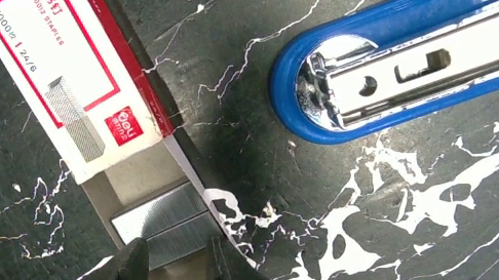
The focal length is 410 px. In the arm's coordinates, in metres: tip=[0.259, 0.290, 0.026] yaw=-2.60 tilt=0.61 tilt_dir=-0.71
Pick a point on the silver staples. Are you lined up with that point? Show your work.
Silver staples: at (162, 218)
Spot straight below the gripper: (179, 241)
Error right in the image ≈ -0.006 m
Error up in the image ≈ 0.008 m
Image right, in the arm's axes = (cos(yaw), sin(yaw)) = (cos(-2.60), sin(-2.60)) = (-0.857, -0.516)
Image up, in the arm's axes = (-sin(yaw), cos(yaw)) = (0.516, -0.857)
Move = error right × image right + error up × image up = -0.006 × (-0.857, -0.516) + 0.008 × (0.516, -0.857) = (0.009, -0.004) m
Target = tip + move = (0.259, 0.290) + (0.009, -0.004) = (0.268, 0.286) m
Length of the move = √(0.009² + (-0.004)²) = 0.010 m
Lined up (within 0.02 m)? 0.010 < 0.02, so yes
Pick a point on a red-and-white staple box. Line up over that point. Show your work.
Red-and-white staple box: at (66, 63)
Spot straight below the gripper: (179, 241)
Error right in the image ≈ -0.033 m
Error up in the image ≈ 0.063 m
Image right, in the arm's axes = (cos(yaw), sin(yaw)) = (cos(-2.60), sin(-2.60)) = (-0.857, -0.516)
Image up, in the arm's axes = (-sin(yaw), cos(yaw)) = (0.516, -0.857)
Move = error right × image right + error up × image up = -0.033 × (-0.857, -0.516) + 0.063 × (0.516, -0.857) = (0.061, -0.037) m
Target = tip + move = (0.259, 0.290) + (0.061, -0.037) = (0.320, 0.253) m
Length of the move = √(0.061² + (-0.037)²) = 0.071 m
Lined up to begin with (within 0.02 m)? 0.071 ≥ 0.02, so no
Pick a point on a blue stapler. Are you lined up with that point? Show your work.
Blue stapler: at (404, 53)
Spot straight below the gripper: (179, 241)
Error right in the image ≈ 0.063 m
Error up in the image ≈ 0.066 m
Image right, in the arm's axes = (cos(yaw), sin(yaw)) = (cos(-2.60), sin(-2.60)) = (-0.857, -0.516)
Image up, in the arm's axes = (-sin(yaw), cos(yaw)) = (0.516, -0.857)
Move = error right × image right + error up × image up = 0.063 × (-0.857, -0.516) + 0.066 × (0.516, -0.857) = (-0.020, -0.089) m
Target = tip + move = (0.259, 0.290) + (-0.020, -0.089) = (0.239, 0.201) m
Length of the move = √((-0.020)² + (-0.089)²) = 0.091 m
Lined up (within 0.02 m)? 0.091 ≥ 0.02, so no
